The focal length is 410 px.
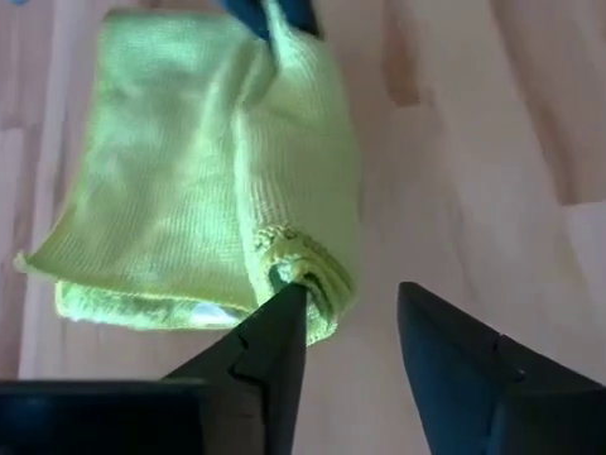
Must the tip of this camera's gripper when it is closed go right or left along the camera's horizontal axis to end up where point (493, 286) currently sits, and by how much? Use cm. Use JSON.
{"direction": "right", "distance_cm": 5.9}

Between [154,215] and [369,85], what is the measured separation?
0.112m

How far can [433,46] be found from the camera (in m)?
0.194

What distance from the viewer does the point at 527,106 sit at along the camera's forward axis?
181mm

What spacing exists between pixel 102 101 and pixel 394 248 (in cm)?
14.7

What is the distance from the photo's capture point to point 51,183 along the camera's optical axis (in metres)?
0.188

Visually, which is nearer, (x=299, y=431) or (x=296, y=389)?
(x=296, y=389)

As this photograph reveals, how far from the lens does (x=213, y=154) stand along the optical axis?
0.567 feet

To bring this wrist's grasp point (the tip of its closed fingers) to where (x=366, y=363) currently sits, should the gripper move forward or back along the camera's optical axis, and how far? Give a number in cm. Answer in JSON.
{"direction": "forward", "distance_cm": 4.2}

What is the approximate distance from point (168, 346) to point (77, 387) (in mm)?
131

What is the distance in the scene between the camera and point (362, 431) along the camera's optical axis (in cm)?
14.4

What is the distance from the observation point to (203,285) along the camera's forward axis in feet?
0.499

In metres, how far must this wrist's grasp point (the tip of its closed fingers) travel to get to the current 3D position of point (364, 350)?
0.052

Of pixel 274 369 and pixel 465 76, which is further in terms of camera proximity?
pixel 465 76

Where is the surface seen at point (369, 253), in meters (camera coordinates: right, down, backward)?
(0.027, 0.010, -0.165)

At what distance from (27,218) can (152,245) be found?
0.066 metres

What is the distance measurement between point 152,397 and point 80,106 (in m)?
0.204

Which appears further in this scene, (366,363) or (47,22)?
(47,22)

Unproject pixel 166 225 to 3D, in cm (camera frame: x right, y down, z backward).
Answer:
(-5.4, -0.1, -16.6)

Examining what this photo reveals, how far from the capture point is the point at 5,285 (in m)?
0.174

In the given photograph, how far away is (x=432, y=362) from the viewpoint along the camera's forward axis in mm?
81

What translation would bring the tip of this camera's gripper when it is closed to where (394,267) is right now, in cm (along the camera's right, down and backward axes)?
(2.1, -0.4, -5.3)

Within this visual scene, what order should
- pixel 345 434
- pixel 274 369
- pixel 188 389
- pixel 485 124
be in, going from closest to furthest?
pixel 188 389
pixel 274 369
pixel 345 434
pixel 485 124

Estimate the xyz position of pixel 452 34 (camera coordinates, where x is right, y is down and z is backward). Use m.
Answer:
(0.073, -0.094, -0.196)

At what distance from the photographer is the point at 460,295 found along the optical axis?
0.511 feet

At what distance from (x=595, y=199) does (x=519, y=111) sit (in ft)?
0.164

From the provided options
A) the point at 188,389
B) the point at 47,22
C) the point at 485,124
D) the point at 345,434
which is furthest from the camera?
the point at 47,22
